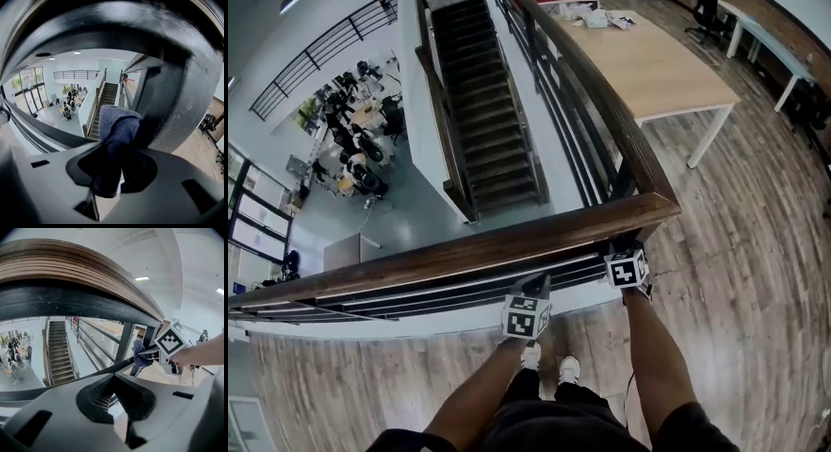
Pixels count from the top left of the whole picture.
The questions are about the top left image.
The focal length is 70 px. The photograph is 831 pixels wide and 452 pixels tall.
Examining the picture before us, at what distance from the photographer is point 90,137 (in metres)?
3.93

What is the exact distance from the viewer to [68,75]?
5.67 metres

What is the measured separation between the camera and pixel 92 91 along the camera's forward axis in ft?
11.83

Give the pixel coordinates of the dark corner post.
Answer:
[176,101]

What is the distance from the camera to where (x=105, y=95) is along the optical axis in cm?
504.0

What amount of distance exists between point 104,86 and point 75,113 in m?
3.49

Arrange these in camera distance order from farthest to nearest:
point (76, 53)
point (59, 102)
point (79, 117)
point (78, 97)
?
point (78, 97) > point (59, 102) > point (76, 53) > point (79, 117)

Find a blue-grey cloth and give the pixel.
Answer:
[117, 124]

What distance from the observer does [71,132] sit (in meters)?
4.07

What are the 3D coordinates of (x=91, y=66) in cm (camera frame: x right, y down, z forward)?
(-190.9, -427.4, 528.8)

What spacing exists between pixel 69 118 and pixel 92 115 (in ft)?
7.85

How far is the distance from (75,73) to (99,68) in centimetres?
264.6

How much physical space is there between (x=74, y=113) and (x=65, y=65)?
511.3 centimetres

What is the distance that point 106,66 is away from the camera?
622.5cm

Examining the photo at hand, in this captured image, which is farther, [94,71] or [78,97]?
[78,97]

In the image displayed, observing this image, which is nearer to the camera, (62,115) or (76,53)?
(76,53)

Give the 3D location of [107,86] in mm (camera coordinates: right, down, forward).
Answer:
(-398, -2255, 5468)

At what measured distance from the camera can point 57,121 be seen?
14.927 feet

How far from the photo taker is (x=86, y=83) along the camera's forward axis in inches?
234.50
